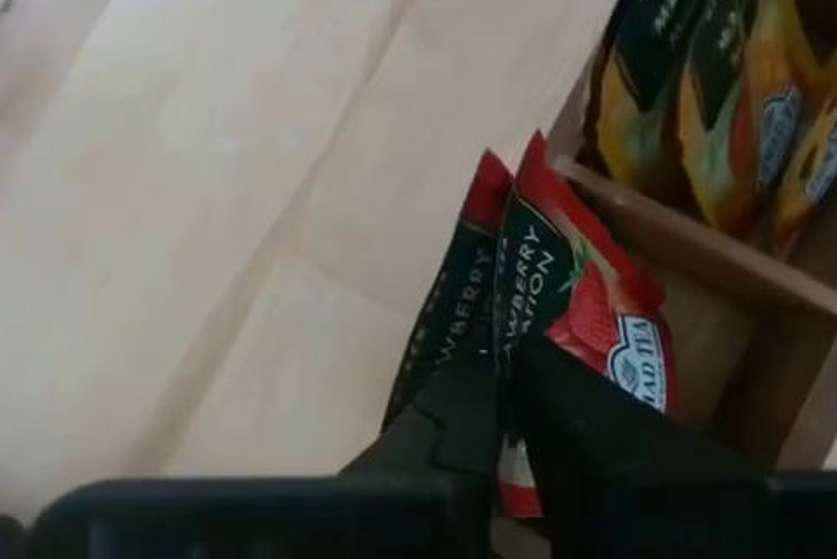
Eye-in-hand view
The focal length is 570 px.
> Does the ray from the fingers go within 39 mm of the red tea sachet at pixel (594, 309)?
yes
